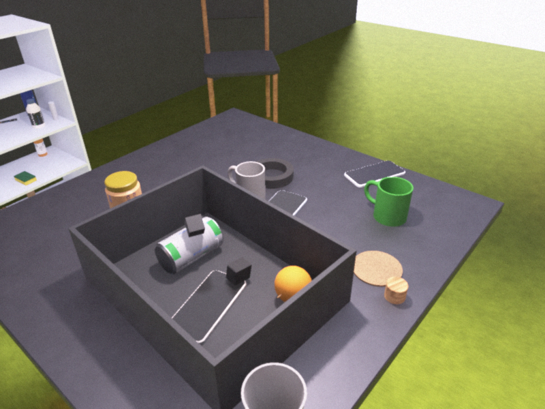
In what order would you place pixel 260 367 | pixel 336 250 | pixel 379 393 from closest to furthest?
pixel 260 367
pixel 336 250
pixel 379 393

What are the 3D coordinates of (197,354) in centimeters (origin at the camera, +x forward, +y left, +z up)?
(57.2, 9.6, -19.3)

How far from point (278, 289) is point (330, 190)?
39.5 centimetres

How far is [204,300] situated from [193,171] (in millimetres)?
285

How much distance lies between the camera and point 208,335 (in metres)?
0.725

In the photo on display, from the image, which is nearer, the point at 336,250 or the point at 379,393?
the point at 336,250

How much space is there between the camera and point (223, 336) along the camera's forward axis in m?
0.728

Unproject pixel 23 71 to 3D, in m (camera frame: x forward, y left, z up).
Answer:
(1.989, 1.116, 0.597)

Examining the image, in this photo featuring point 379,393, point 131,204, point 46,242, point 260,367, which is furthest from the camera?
point 379,393

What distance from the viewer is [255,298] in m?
0.796

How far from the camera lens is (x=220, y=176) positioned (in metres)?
0.913

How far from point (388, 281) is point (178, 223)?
45.3cm

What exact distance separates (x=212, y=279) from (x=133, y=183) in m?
0.253

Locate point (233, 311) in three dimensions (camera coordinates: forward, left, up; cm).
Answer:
(77.2, 6.8, -18.6)

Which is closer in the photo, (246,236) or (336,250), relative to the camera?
(336,250)

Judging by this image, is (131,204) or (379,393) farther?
(379,393)

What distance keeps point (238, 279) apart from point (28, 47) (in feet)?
5.802

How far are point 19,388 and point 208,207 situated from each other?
989 millimetres

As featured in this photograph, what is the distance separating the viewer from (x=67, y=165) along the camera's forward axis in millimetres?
2145

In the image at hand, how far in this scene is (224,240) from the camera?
36.51 inches

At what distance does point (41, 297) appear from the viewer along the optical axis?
0.807 metres

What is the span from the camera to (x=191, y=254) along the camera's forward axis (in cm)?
83.3

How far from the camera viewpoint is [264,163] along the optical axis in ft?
3.784
